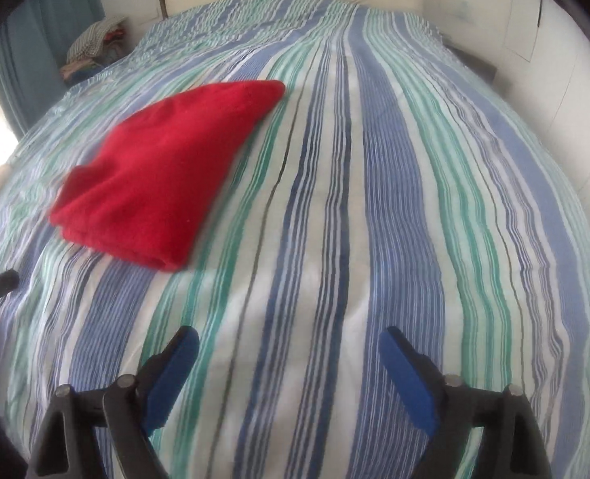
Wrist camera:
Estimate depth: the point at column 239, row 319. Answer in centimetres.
Looks like 13.9 cm.

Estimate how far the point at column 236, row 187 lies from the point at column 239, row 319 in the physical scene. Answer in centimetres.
Somewhere around 10.6 cm.

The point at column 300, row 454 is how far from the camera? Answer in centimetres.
9.5 cm.

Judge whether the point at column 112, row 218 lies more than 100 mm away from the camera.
Yes.

